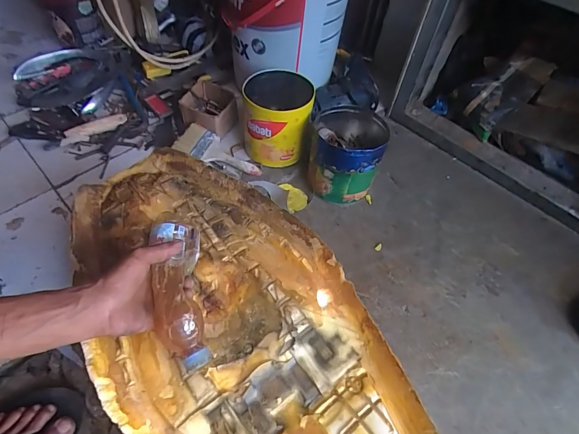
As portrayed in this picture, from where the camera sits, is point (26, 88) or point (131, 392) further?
point (26, 88)

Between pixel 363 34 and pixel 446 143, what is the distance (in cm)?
46.6

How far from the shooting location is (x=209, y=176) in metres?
0.580

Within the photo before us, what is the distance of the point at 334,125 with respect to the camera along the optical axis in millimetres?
789

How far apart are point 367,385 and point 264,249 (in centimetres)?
23.3

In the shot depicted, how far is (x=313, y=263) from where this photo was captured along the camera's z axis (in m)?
0.528

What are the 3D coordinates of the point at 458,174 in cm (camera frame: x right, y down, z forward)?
(40.1, -10.1, 85.9)

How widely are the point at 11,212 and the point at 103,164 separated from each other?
0.640 ft

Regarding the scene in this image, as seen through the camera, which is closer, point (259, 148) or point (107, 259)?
point (107, 259)

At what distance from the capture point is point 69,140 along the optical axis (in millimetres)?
769

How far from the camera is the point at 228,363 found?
455mm

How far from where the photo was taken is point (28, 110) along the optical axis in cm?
79.7

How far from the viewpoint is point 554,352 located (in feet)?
2.023

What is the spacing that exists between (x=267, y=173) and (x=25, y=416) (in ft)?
1.926

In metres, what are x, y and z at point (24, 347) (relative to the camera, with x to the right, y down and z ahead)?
(-0.266, 0.131, 0.346)

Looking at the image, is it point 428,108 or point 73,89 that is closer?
point 73,89

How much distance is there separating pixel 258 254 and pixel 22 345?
0.300 m

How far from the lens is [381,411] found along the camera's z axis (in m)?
0.428

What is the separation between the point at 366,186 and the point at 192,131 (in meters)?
0.399

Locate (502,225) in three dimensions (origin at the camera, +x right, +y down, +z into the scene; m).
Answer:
(0.454, 0.018, 0.775)

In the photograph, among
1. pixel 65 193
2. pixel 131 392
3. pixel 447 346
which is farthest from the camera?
pixel 65 193

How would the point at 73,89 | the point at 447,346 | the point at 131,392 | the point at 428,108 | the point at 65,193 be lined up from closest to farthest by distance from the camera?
the point at 131,392 < the point at 447,346 < the point at 65,193 < the point at 73,89 < the point at 428,108

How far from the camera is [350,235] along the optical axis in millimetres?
738
